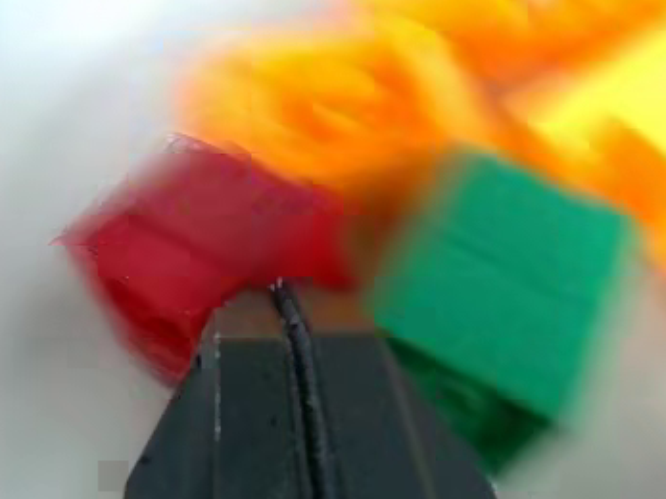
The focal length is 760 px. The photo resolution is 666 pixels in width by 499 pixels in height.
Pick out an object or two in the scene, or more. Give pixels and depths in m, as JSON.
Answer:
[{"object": "green block", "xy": [501, 294], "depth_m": 0.106}, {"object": "red brick", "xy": [194, 246], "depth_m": 0.099}]

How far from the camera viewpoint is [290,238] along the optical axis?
100 millimetres

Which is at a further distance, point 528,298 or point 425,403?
point 528,298

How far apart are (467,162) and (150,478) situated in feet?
0.23

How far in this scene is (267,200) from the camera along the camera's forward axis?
0.10 metres

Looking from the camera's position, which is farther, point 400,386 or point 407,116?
point 407,116

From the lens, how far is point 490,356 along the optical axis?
10.1 centimetres

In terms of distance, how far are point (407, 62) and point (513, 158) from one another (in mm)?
25

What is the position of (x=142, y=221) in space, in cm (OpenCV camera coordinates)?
(-2.6, -0.4, 10.2)

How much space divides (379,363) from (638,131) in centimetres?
8.2

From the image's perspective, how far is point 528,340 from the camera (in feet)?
0.34

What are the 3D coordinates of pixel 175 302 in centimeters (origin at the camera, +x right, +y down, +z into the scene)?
(-2.0, 0.7, 9.6)

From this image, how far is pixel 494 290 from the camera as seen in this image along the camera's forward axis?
0.349 feet

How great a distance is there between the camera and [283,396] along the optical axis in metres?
0.07

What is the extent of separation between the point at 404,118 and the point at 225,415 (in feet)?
0.26

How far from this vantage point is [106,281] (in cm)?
9.9

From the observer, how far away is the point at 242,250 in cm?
9.9
